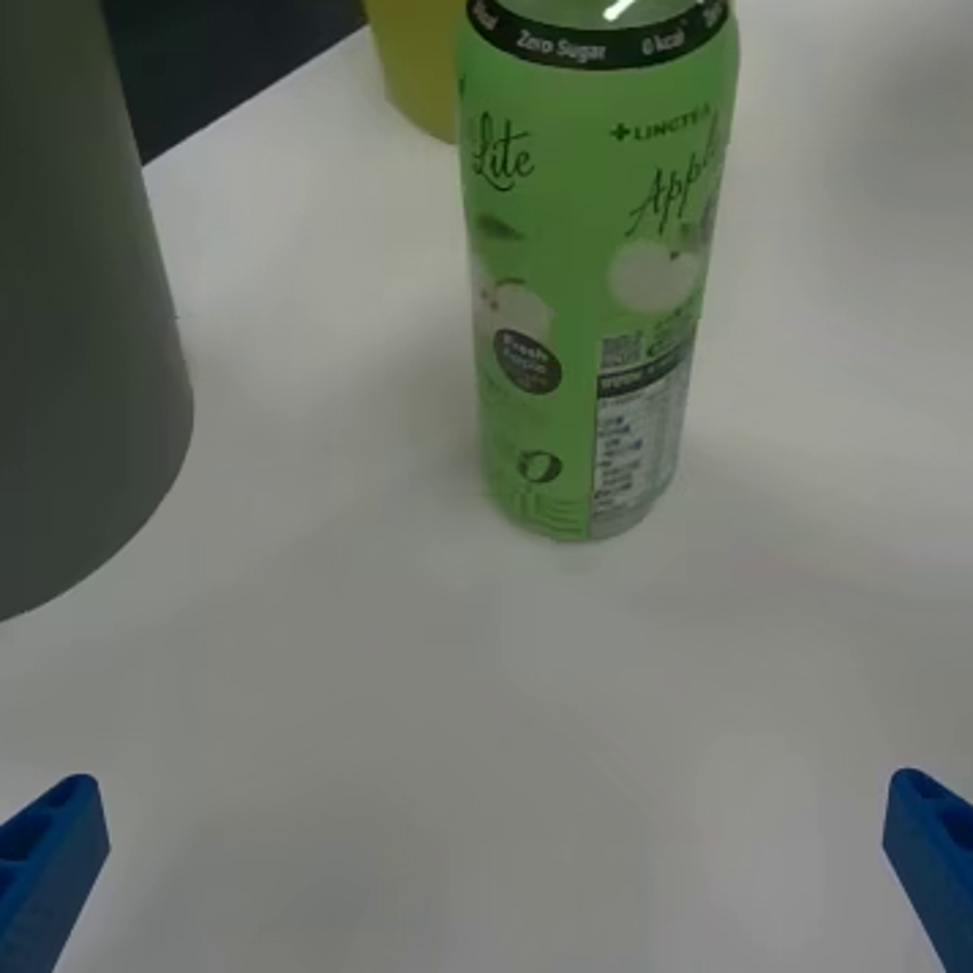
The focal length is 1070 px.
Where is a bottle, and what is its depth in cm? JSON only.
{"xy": [595, 91], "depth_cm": 21.3}
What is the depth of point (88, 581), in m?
0.336
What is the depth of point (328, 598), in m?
0.330
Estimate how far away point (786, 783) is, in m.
0.290
